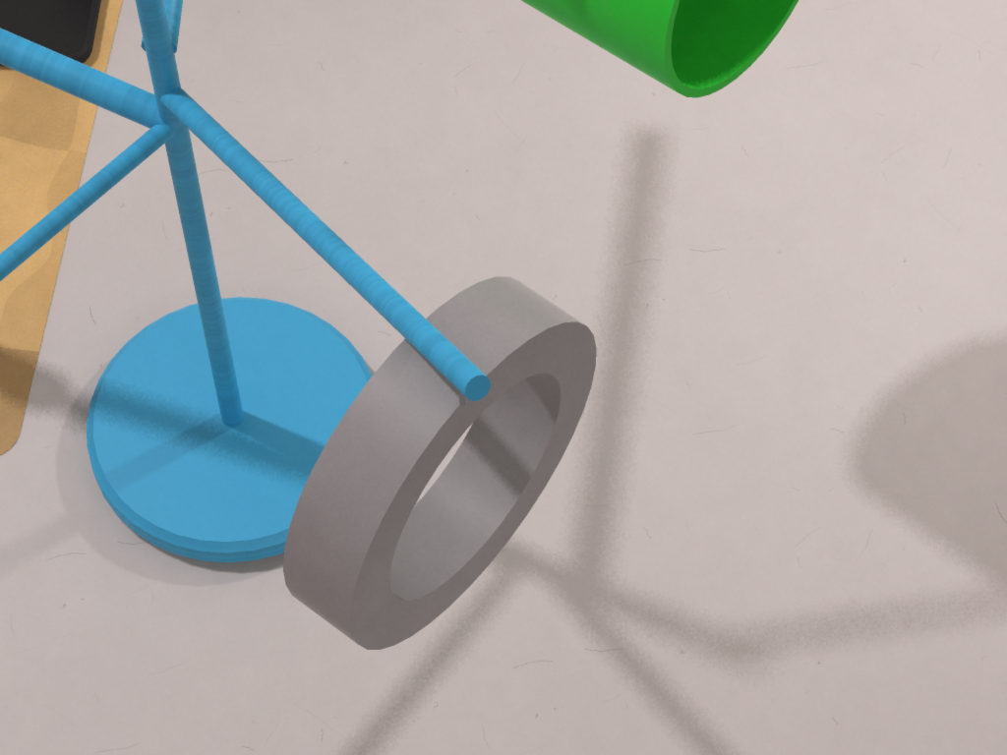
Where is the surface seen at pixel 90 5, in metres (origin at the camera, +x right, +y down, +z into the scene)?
(-0.172, -0.156, 1.100)

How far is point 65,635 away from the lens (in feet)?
3.158

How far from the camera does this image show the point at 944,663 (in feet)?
3.128

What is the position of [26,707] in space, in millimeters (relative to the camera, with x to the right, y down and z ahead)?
(-172, 119, 948)

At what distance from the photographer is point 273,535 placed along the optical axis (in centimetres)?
96.7

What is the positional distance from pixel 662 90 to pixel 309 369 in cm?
19.9

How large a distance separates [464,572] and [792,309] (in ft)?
0.992

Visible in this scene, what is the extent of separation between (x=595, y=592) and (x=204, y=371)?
0.565 feet

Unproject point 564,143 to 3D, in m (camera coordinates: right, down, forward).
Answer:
(0.025, -0.096, 1.073)

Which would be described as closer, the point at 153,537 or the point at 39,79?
the point at 39,79

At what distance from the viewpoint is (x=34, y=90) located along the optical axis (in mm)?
1088

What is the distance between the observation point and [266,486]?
977 mm

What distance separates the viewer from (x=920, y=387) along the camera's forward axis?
1.012m

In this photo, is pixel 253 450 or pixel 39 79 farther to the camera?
pixel 253 450

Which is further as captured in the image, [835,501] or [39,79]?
[835,501]

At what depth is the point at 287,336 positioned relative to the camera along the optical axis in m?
1.010

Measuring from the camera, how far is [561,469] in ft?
3.266

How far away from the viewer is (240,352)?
1007 millimetres

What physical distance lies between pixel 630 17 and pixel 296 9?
368 millimetres

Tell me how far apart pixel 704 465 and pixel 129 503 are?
0.216m

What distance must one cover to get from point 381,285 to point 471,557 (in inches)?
3.99
